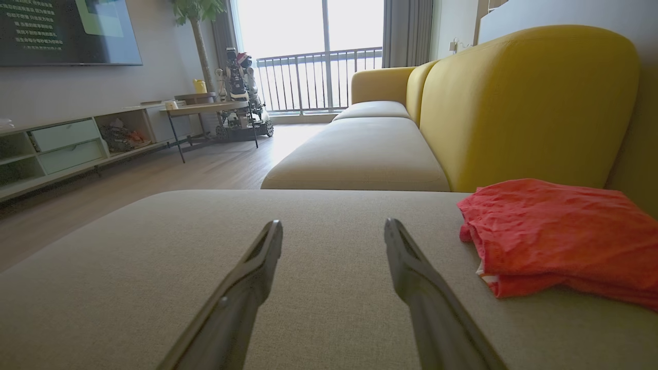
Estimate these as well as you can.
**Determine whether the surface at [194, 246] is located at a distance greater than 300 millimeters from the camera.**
yes

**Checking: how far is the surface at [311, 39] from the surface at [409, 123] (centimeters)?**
around 299.6 centimeters

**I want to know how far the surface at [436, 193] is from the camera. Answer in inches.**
around 19.5 inches

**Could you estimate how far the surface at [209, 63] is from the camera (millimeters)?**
around 3253 millimeters

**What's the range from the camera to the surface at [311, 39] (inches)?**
around 142.5 inches

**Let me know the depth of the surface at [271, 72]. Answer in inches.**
around 153.7 inches

